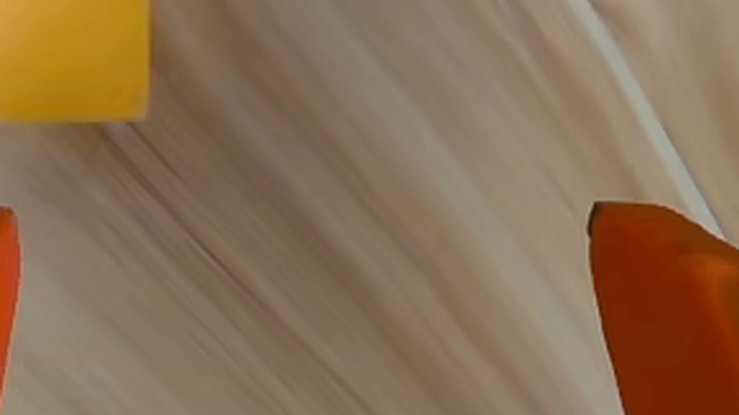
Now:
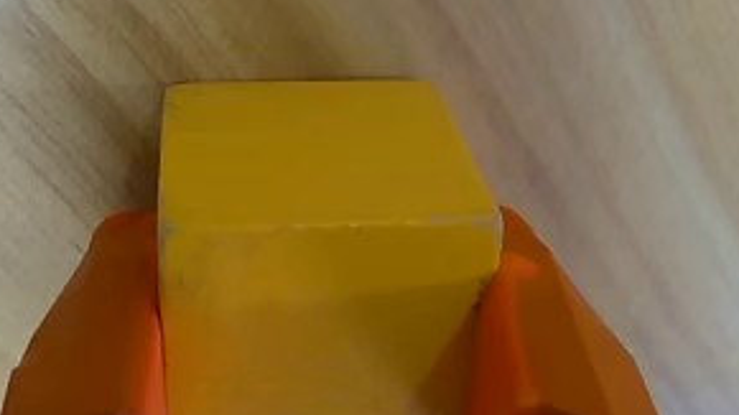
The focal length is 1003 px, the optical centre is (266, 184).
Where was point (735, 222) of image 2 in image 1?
[352, 23]
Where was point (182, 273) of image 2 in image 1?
out of view
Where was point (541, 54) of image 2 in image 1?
out of view
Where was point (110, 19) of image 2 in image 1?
out of view
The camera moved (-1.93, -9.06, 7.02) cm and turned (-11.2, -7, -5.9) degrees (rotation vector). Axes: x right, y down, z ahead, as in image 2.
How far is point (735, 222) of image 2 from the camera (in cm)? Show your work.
Same point in image 1: (352, 23)
Lens distortion: small
With the camera's turn undone = (352, 23) rotated by (11.2, 7, 5.9) degrees = (514, -175)
Disparity in y = -175 - 222 = -397 px
Pixels from centre = -175 - 184 = -359 px
Depth = (focal length * move down - pixels from centre * move ahead) / disparity = (1003 * (-9.06) - (-359) * 7.02) / (-397) = (-9087.18 - (-2520.18)) / (-397) = -6567 / (-397) = 16.5 cm
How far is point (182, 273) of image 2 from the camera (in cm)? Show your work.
Same point in image 1: out of view, so can't triangulate
Estimated depth ≈ 11.2 cm
